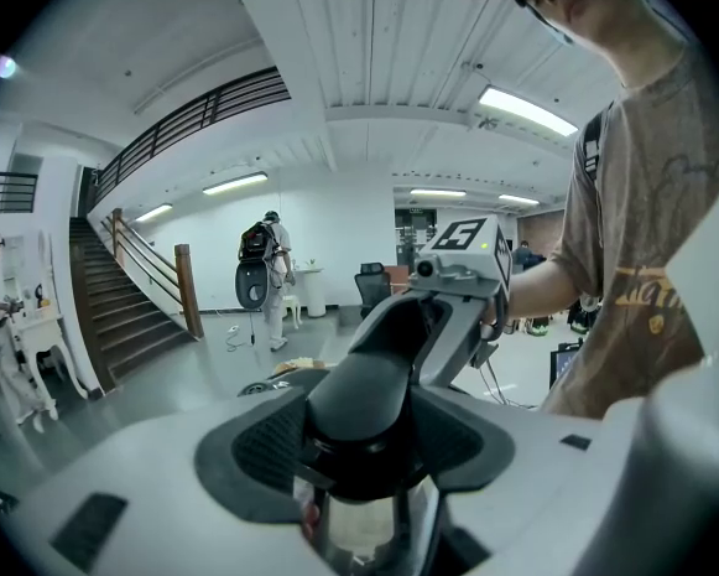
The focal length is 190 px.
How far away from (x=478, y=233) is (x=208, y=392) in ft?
5.89

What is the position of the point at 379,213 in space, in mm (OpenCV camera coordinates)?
(341, -1280, 3088)

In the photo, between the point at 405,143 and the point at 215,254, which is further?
the point at 215,254

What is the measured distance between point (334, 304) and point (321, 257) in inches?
34.30

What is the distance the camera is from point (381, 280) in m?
2.60

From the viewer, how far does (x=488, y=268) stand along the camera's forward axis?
0.486 ft

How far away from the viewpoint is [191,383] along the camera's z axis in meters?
1.12

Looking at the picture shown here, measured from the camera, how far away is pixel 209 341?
193.7 centimetres

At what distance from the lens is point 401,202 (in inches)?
178.47

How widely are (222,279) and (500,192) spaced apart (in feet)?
21.29

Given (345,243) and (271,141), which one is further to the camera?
(345,243)

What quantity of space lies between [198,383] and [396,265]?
3.02 metres

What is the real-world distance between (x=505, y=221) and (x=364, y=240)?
5.08 m

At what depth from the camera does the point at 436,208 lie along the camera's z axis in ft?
17.29

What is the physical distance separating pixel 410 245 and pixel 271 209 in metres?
4.16

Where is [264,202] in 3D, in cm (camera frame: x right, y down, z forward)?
(-169.4, -155.0, 297.2)

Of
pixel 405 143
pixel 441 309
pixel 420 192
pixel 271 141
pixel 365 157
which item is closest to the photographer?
pixel 441 309

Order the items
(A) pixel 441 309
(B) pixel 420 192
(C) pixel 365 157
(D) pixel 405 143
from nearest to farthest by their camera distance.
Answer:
(A) pixel 441 309 < (D) pixel 405 143 < (C) pixel 365 157 < (B) pixel 420 192

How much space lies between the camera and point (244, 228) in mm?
3036

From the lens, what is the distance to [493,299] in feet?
0.46

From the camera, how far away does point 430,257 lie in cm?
18.9

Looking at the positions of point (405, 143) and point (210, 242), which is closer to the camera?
point (405, 143)

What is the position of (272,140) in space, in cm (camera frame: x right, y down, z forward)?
(-109.3, -190.9, 191.8)
